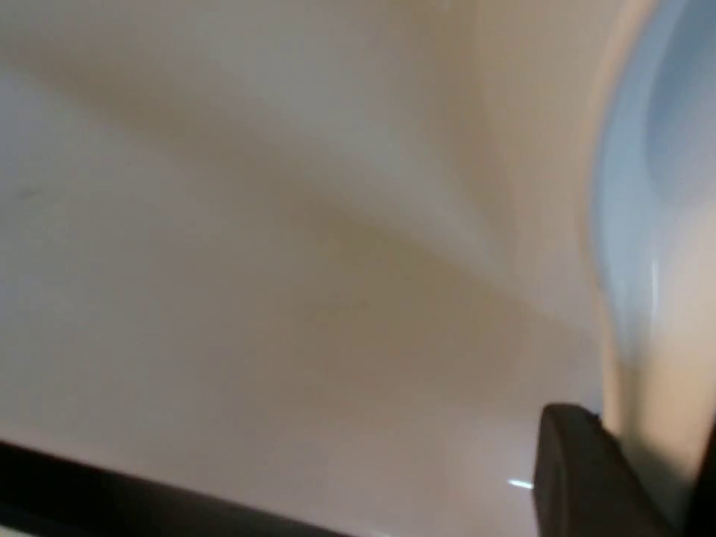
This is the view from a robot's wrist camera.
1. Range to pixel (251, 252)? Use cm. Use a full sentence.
The distance between the lens and pixel (251, 252) is 12.0 cm.
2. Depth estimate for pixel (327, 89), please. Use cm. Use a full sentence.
The z-distance from the camera to pixel (327, 89) is 10.8 cm.
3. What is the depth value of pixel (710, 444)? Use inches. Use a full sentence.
Along the camera's viewing axis, pixel (710, 444) is 3.6 in out.
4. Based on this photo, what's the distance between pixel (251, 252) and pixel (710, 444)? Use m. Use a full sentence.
The distance separating pixel (251, 252) and pixel (710, 444) is roughly 0.077 m.
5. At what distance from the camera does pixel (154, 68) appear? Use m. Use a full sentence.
Looking through the camera, pixel (154, 68) is about 0.107 m away.
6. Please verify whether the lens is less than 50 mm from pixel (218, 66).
no
